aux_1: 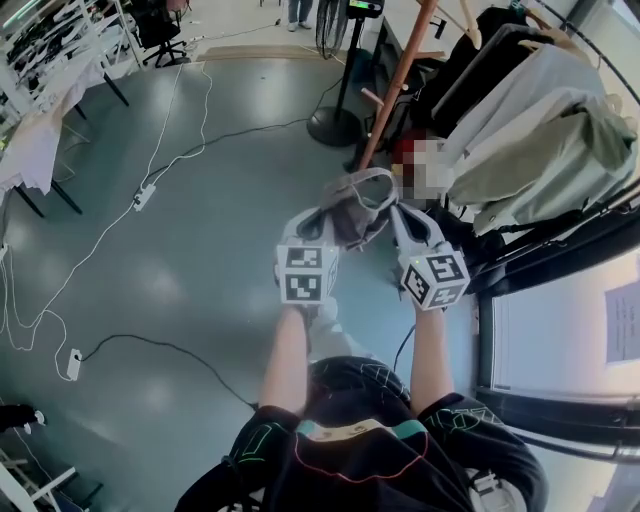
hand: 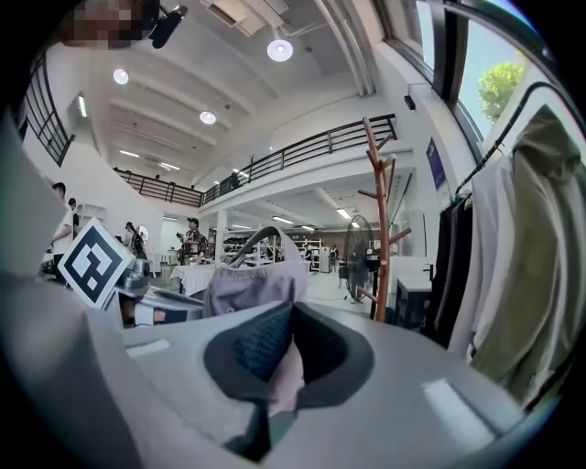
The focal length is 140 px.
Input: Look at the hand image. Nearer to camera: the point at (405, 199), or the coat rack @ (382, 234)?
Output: coat rack @ (382, 234)
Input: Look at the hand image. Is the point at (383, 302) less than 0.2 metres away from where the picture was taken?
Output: no
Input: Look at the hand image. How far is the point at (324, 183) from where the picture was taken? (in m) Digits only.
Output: 2.51
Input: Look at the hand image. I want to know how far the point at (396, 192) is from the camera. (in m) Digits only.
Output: 3.09
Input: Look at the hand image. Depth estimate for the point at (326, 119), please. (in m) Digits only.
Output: 2.83
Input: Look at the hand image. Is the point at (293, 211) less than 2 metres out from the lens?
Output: no
